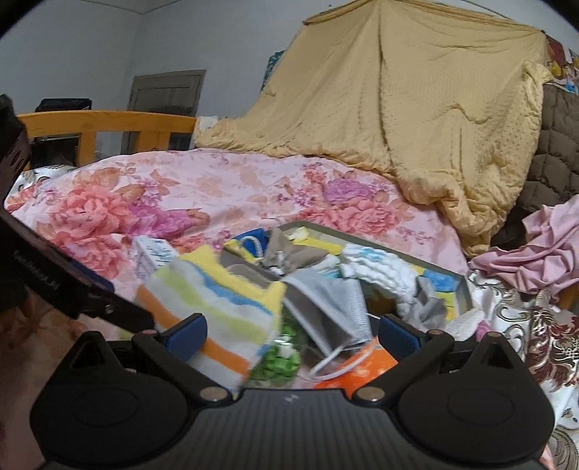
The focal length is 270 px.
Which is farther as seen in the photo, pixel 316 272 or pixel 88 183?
pixel 88 183

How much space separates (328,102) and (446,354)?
1003 mm

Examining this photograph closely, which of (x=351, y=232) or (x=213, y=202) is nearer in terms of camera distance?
(x=213, y=202)

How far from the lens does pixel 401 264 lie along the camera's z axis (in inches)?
12.72

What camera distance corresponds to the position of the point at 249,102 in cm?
134.1

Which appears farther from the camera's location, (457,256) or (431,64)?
(431,64)

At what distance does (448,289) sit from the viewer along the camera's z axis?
0.423 meters

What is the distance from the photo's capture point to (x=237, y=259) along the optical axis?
1.147ft

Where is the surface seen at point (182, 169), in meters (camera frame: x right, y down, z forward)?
(-0.237, -0.175, 0.519)

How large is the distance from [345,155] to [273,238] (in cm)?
51.4

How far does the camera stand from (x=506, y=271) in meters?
0.422

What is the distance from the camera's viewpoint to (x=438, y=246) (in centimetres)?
56.0

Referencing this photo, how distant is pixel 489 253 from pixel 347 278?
43.1cm

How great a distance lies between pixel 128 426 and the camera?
0.119 ft

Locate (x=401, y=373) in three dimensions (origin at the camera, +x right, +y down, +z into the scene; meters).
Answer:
(0.029, 0.032, 0.062)

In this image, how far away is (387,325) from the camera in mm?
121

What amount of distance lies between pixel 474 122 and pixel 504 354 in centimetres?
105.4
